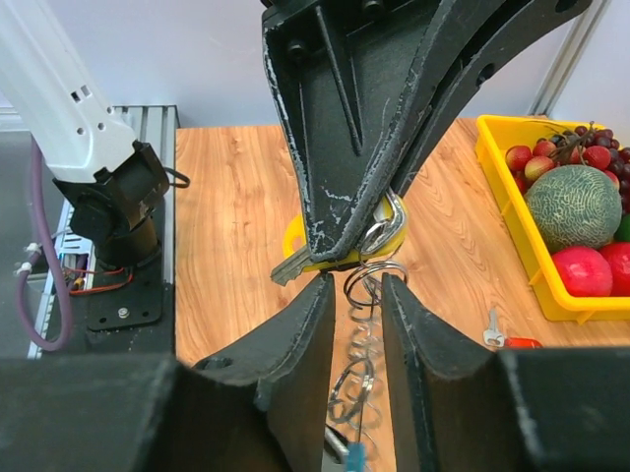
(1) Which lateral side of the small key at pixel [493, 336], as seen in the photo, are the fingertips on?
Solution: Left
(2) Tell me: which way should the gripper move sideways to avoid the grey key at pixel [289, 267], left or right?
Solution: Right
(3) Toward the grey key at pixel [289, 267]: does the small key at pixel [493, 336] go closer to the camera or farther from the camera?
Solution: Closer
